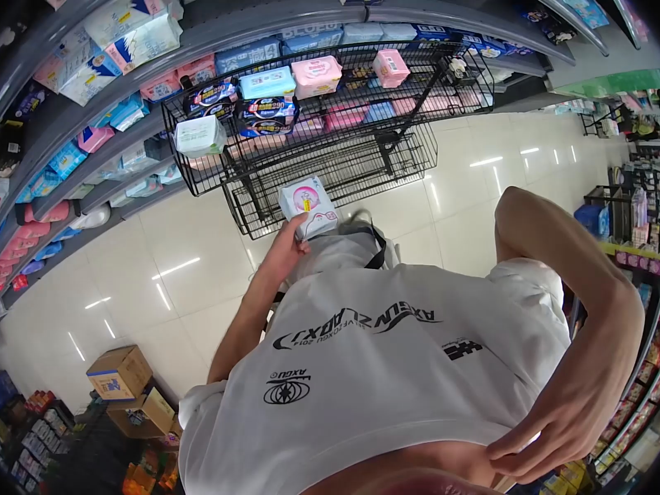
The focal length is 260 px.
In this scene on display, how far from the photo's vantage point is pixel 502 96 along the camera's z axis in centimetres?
128.3

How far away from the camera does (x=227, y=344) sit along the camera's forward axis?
406 mm

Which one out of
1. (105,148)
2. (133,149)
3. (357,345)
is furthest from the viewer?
(133,149)

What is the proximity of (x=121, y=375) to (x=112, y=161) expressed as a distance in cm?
139.2

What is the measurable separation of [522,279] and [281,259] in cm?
38.2

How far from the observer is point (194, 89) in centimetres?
43.0

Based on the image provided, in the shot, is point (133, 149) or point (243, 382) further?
point (133, 149)

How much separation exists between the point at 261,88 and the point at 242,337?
50.1 cm

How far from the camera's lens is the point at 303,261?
0.543m

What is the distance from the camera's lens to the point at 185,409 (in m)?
0.262

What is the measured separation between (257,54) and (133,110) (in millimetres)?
335

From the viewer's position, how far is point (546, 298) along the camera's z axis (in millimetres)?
203

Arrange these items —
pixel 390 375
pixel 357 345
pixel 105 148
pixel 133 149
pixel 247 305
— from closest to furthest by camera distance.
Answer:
1. pixel 390 375
2. pixel 357 345
3. pixel 247 305
4. pixel 105 148
5. pixel 133 149

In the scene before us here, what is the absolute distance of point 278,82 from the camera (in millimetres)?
456

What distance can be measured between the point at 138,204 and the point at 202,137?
1089mm

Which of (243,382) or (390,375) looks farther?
(243,382)

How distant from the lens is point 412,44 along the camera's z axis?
0.541 metres

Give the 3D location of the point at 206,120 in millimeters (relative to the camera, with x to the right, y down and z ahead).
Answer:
(-260, -269, 441)

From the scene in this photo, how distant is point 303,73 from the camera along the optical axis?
0.463 m

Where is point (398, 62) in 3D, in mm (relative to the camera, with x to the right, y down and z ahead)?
(177, -475, 507)

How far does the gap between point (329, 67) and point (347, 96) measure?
0.754 meters

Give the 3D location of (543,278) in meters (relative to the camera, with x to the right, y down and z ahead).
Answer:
(0.236, 0.034, 0.206)
